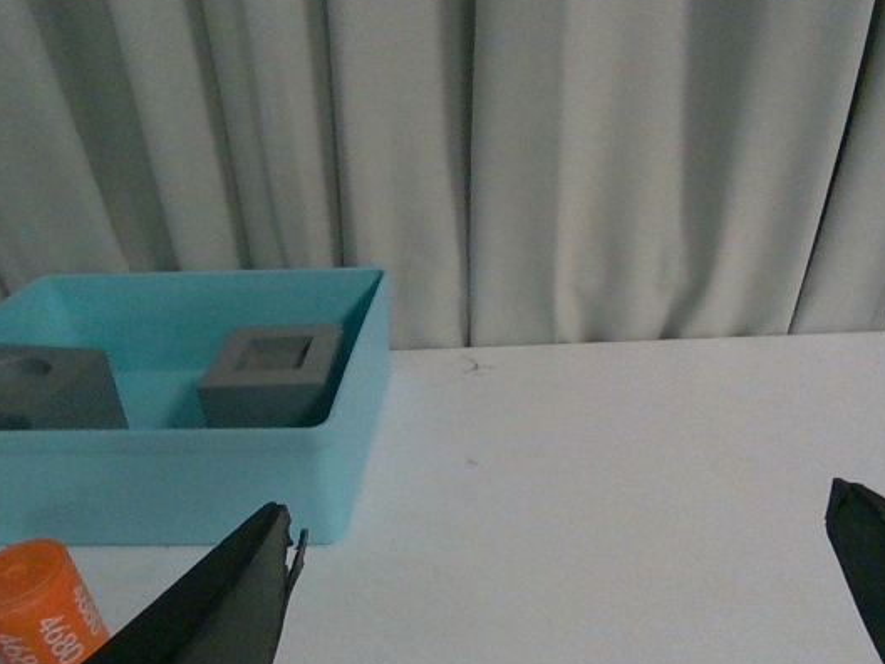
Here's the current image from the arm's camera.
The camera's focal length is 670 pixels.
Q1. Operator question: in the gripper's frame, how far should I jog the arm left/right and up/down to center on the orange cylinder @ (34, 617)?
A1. left: 8.8 in, then down: 7.9 in

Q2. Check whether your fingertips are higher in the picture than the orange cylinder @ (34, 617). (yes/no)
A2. yes

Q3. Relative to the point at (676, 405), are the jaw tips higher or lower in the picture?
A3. lower

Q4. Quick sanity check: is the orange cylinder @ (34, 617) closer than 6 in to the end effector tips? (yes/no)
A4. no

